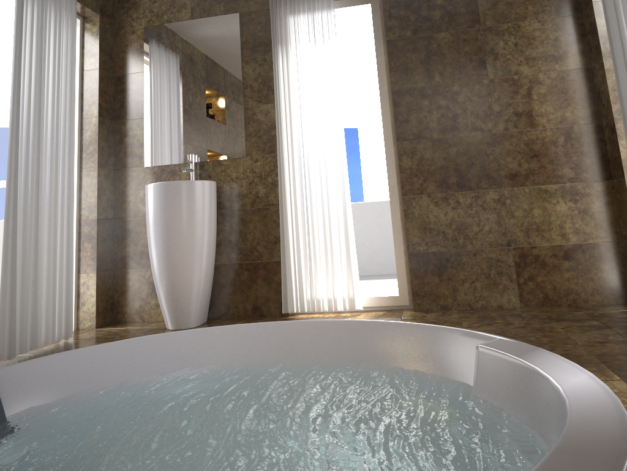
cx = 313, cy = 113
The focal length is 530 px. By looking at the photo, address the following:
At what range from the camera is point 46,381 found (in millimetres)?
1739

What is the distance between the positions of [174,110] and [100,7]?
968 millimetres

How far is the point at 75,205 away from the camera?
3.65 m

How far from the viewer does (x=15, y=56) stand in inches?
117

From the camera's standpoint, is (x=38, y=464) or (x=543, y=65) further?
(x=543, y=65)

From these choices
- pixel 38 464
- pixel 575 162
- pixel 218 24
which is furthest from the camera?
pixel 218 24

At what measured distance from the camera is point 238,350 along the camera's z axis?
2060 millimetres

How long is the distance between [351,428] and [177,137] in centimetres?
279

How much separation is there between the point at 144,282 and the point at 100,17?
6.39 ft

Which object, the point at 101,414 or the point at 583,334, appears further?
the point at 583,334

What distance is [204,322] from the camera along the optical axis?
343cm

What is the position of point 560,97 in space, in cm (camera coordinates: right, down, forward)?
(157, -10, 336)

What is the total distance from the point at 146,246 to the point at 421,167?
6.53ft

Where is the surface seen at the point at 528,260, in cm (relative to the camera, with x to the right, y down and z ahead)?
(131, 89, 323)

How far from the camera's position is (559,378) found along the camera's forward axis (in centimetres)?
121

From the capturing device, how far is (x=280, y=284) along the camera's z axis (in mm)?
3501

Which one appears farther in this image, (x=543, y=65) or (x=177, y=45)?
(x=177, y=45)

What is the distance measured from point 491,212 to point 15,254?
274 cm

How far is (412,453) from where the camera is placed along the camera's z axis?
1.18m

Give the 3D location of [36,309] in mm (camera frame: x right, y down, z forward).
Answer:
(-1519, 1072, 2901)

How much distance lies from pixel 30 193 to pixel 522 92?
3.03 meters

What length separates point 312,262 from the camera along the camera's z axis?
3474 mm

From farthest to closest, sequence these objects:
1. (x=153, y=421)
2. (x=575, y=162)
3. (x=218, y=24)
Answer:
(x=218, y=24), (x=575, y=162), (x=153, y=421)
